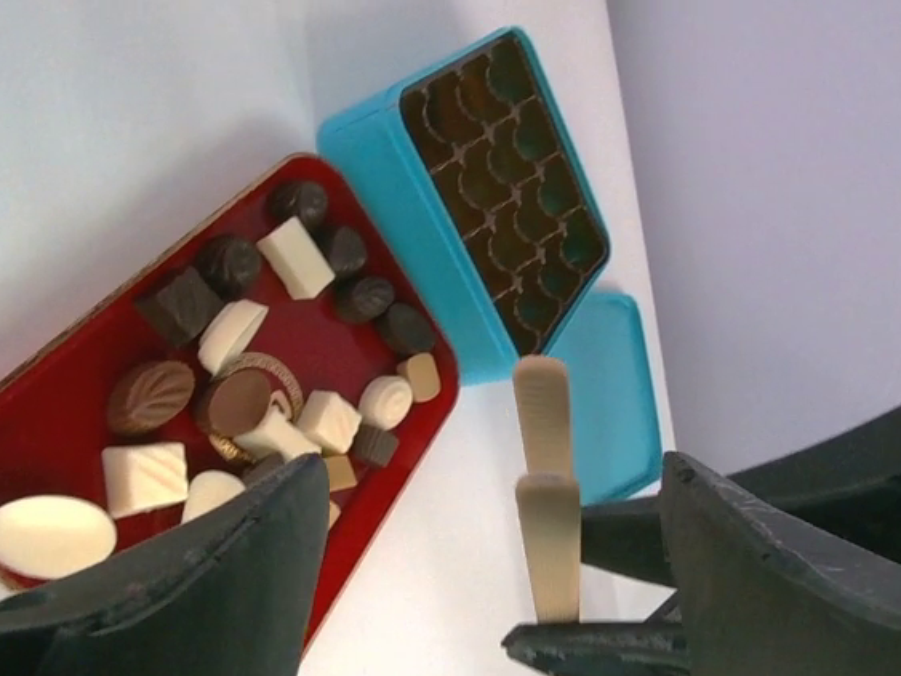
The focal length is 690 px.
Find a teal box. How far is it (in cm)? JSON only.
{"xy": [452, 151], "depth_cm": 39.5}
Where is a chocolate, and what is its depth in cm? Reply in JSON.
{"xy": [149, 398], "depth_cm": 26.5}
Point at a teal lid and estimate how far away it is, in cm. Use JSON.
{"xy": [602, 343], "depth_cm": 62.7}
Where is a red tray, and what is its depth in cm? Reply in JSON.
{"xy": [23, 442], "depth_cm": 23.9}
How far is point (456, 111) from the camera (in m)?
0.417
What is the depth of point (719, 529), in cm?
10.9
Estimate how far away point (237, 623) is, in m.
0.096
